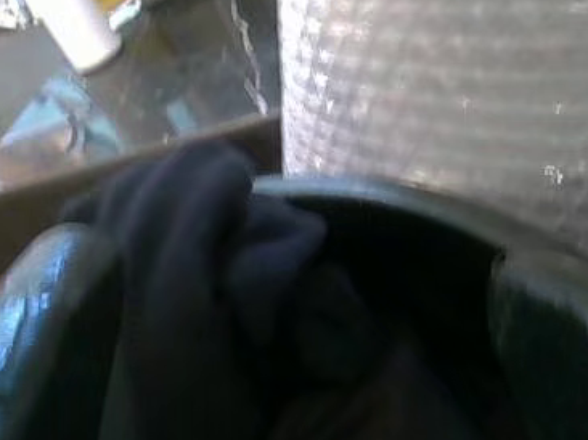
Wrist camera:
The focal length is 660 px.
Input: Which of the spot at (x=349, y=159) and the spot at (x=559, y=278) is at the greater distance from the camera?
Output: spot at (x=349, y=159)
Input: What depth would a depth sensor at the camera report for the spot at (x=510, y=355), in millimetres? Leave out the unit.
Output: 88
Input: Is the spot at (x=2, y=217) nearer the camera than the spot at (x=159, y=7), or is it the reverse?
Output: spot at (x=2, y=217)
